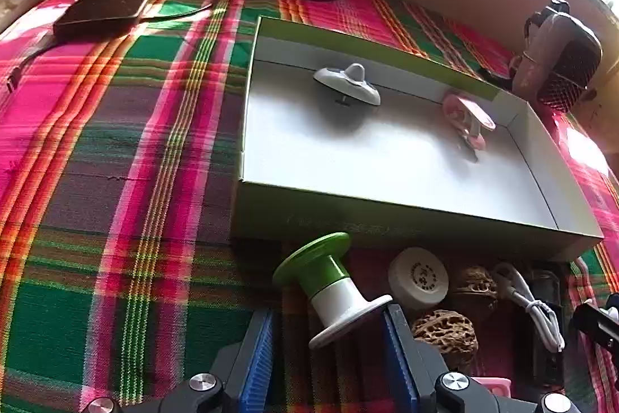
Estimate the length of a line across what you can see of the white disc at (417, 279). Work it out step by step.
True span ≈ 2.6 cm
Edge pixels: (395, 257), (440, 302)
Span in the image = √((440 − 395)² + (302 − 257)²) = 64 px
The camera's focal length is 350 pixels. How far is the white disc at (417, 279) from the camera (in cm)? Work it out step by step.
Distance from the camera = focal length × true span ÷ span in the image = 350 × 2.6 ÷ 64 = 14.2 cm
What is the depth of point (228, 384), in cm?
7.7
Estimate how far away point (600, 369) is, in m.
0.168
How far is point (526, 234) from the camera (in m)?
0.164
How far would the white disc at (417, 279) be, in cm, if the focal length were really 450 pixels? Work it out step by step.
Distance from the camera = focal length × true span ÷ span in the image = 450 × 2.6 ÷ 64 = 18.3 cm
